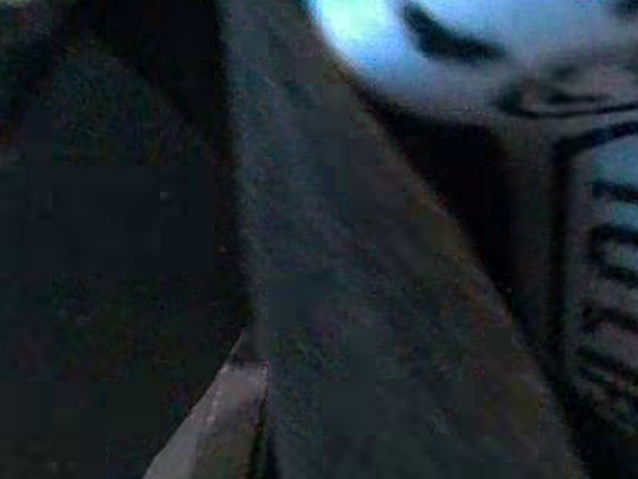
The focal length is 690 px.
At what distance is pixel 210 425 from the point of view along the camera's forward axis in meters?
0.077

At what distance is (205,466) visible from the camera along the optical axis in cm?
7.2

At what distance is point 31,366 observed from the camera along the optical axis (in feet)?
0.896

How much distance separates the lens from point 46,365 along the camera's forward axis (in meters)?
0.275

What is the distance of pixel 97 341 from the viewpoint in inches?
10.86
